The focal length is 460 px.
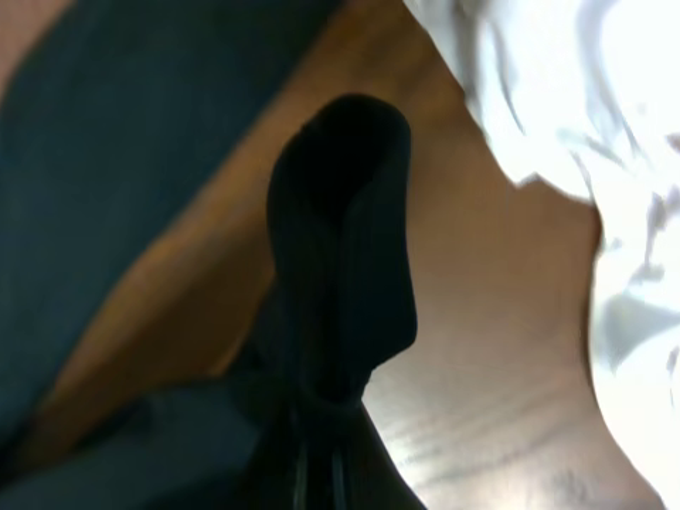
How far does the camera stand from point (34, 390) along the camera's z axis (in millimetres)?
274

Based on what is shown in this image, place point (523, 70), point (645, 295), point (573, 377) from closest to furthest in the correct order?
1. point (523, 70)
2. point (645, 295)
3. point (573, 377)

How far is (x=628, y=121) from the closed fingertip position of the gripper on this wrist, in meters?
0.147

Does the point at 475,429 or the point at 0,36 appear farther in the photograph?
the point at 0,36

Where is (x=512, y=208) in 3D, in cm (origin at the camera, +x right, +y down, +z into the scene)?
(7.9, -2.1, 21.4)

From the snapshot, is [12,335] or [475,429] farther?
[12,335]

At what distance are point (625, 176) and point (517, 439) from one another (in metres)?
0.129

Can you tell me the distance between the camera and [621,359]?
0.631ft

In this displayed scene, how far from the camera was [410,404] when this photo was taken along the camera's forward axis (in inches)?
9.10

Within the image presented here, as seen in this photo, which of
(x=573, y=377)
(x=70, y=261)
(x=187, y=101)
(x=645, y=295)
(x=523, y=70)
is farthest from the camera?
(x=70, y=261)

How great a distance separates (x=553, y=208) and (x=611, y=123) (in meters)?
0.053

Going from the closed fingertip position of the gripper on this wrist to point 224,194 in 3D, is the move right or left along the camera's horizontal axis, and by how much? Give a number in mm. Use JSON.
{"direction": "left", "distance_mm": 57}

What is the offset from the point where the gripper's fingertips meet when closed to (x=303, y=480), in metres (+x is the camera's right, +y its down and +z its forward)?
(-0.001, -0.005, -0.035)

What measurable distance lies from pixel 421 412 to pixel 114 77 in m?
0.240

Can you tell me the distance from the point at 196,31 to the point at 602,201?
8.17 inches

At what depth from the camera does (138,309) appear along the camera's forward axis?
255 mm

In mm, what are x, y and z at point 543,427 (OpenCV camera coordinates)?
(96, 81, 220)

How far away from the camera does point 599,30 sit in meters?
0.154

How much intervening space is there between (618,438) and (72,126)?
1.037 feet

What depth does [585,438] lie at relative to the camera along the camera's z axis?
0.216 meters

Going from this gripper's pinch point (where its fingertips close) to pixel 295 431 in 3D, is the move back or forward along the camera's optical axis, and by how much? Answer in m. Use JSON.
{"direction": "back", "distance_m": 0.023}

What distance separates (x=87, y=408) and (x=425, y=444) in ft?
0.647

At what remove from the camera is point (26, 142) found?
0.848 feet

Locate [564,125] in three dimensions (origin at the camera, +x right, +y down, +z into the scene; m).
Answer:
(0.083, -0.048, 0.172)

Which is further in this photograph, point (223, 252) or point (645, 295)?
point (223, 252)

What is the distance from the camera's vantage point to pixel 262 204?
235mm

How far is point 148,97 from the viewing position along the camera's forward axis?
24.2 cm
